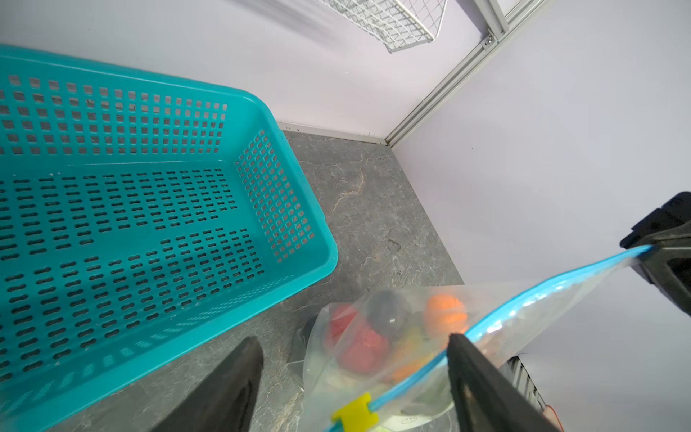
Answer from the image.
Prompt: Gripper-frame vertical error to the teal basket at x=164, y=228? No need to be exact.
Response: 6 cm down

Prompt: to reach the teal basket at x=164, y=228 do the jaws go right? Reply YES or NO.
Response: NO

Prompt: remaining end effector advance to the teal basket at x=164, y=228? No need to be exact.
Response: 19 cm

